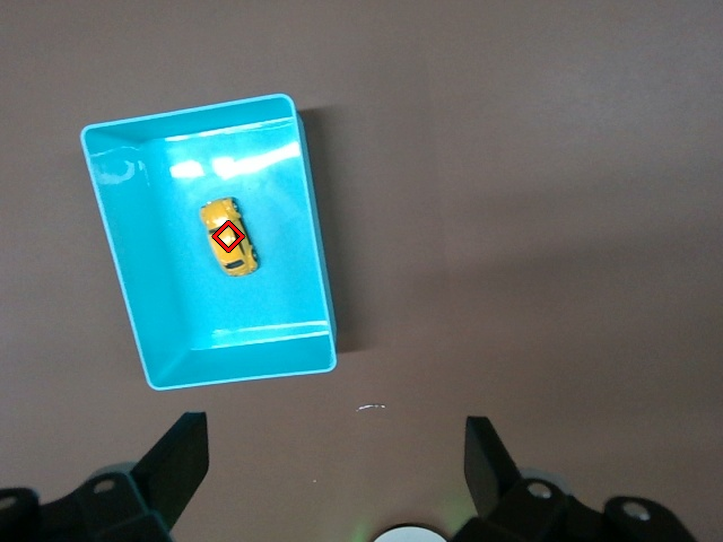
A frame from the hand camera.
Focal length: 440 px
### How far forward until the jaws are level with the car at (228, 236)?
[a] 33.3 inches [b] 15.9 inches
[b] 15.9 inches

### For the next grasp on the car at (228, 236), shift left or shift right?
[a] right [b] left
[b] left

